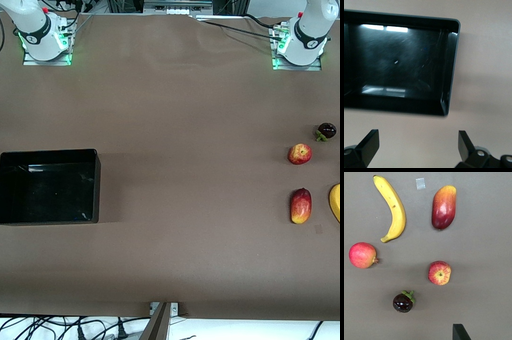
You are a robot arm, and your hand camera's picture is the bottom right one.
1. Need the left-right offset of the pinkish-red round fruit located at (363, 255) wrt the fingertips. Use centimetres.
11.9 cm to the left
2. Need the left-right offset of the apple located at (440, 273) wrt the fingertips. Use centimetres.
9.6 cm to the right
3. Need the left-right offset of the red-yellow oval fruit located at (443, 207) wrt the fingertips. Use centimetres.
10.1 cm to the right
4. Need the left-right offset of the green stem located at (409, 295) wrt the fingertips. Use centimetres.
1.0 cm to the right
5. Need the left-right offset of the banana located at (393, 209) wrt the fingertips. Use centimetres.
3.3 cm to the left
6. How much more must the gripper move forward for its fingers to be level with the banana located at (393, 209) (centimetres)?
~39.5 cm
